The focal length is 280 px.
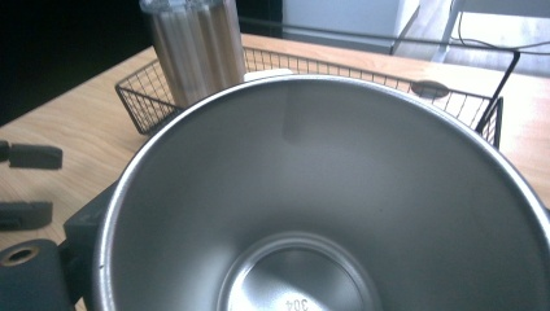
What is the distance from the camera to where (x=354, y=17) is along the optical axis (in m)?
1.753

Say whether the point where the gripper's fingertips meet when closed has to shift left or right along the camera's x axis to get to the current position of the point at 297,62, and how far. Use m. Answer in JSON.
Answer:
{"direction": "right", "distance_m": 0.031}

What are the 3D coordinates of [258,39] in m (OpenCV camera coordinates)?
(-0.033, -0.242, 0.590)

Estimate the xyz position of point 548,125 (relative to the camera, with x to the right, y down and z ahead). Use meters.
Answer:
(0.320, -0.035, 0.328)

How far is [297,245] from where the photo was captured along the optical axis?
4.67 inches

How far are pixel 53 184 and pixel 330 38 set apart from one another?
6.216 feet

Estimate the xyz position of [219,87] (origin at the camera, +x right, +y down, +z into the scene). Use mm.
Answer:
(-57, -70, 292)

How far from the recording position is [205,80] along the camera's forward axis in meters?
0.282

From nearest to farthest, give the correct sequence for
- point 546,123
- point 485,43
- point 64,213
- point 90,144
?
point 64,213
point 546,123
point 90,144
point 485,43

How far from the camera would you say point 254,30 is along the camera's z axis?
150.7 centimetres

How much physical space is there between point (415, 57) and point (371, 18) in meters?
0.371

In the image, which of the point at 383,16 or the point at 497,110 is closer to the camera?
the point at 497,110

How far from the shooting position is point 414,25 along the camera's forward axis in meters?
2.133

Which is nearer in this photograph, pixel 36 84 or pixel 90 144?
pixel 90 144

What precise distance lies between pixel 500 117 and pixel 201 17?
26.4 centimetres

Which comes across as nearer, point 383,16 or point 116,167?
point 116,167

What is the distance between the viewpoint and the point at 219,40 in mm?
266

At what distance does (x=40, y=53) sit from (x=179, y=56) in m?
0.880

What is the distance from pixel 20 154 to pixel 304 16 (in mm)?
1930

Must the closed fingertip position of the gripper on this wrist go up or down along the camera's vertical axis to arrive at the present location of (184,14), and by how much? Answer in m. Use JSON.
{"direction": "up", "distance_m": 0.127}

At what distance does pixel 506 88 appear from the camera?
15.19 inches

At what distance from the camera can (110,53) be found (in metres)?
1.027

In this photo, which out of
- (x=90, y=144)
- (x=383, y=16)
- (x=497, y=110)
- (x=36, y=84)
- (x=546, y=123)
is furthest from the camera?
(x=383, y=16)

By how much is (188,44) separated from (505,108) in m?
0.388

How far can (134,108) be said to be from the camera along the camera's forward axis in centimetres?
43.7

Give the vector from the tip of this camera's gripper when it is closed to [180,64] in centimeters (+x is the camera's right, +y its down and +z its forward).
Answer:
(-9.8, -9.3, 15.5)

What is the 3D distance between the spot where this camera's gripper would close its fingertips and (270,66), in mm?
416
